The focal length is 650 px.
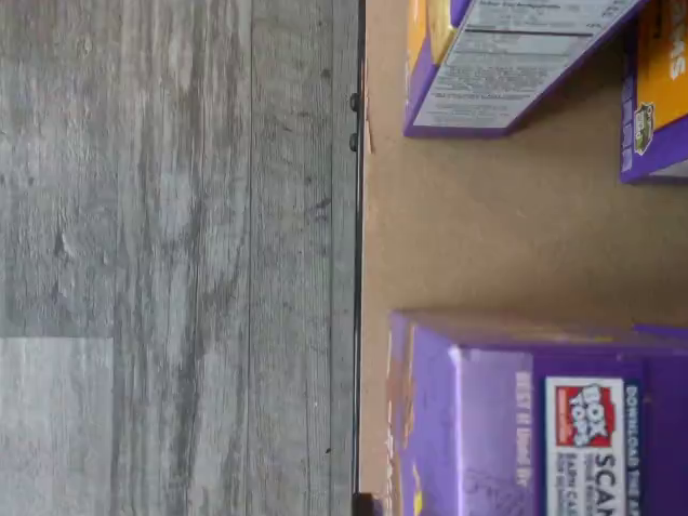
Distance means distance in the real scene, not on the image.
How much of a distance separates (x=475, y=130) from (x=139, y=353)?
0.732ft

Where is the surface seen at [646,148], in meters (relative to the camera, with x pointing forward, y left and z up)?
(0.284, -0.131, 0.047)

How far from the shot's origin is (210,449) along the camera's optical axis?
1.223 feet

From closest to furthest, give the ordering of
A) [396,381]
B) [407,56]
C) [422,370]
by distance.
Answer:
1. [422,370]
2. [396,381]
3. [407,56]

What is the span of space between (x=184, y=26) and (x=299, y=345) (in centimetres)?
19.6

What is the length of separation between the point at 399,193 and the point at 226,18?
0.161 meters

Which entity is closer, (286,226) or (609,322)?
(609,322)

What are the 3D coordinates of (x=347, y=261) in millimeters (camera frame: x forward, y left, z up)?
(380, -2, -2)

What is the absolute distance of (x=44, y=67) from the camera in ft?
1.253

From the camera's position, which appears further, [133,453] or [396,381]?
[133,453]

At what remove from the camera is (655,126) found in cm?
27.8

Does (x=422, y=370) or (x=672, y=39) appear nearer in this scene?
(x=422, y=370)

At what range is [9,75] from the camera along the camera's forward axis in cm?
38.2

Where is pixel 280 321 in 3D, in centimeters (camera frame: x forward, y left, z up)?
(37.8, 3.7, -3.7)

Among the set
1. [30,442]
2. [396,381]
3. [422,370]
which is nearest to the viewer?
[422,370]

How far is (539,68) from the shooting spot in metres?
0.214

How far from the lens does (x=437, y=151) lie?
31.2cm

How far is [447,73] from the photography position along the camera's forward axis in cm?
22.0

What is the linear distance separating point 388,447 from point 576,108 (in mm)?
181

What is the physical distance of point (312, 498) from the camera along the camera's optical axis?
0.373 meters

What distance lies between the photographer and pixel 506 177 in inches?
12.25

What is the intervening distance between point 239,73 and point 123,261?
0.128 meters

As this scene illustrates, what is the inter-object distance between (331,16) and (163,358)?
221 millimetres
